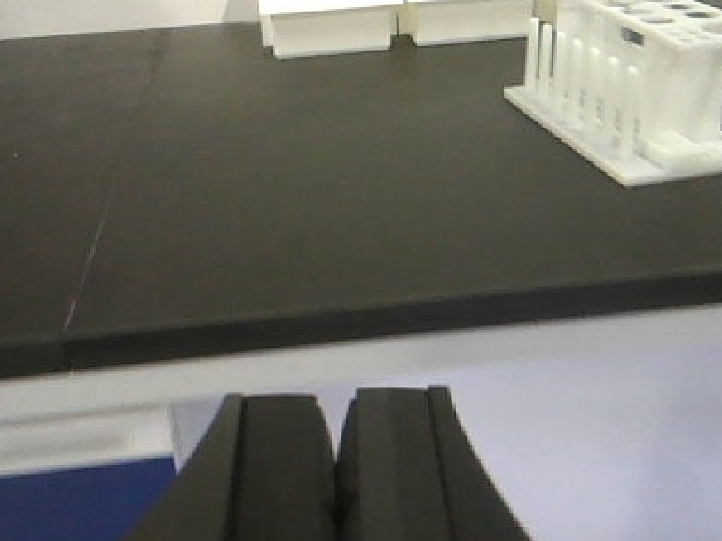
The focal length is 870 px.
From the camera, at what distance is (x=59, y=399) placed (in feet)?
1.66

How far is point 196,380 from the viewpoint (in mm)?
509

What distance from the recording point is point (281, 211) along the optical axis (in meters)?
0.61

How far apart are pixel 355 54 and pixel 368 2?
58 millimetres

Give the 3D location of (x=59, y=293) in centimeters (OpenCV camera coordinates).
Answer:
(-18.2, 1.4, 52.6)

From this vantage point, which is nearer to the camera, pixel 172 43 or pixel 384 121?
pixel 384 121

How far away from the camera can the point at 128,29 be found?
1.15m

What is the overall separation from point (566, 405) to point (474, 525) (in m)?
0.98

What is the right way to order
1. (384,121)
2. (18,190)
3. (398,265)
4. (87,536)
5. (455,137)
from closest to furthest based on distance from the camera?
(398,265) → (87,536) → (18,190) → (455,137) → (384,121)

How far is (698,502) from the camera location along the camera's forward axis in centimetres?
113.1

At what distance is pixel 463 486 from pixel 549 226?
1.587 feet

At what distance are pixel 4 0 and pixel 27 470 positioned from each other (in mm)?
779

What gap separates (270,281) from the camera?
526mm

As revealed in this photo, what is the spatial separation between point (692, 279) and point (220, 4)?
821mm

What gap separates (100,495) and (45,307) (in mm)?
133

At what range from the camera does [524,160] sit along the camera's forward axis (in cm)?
66.9

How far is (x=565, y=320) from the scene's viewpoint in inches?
20.34

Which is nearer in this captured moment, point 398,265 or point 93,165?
point 398,265

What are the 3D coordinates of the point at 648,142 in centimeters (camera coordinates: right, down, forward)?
(20.6, -9.2, 63.4)

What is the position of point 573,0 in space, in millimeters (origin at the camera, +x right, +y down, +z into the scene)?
(175, -222, 720)

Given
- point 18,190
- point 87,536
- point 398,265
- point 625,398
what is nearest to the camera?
point 398,265

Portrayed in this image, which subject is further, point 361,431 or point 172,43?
point 172,43

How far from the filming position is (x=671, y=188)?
60.9 cm
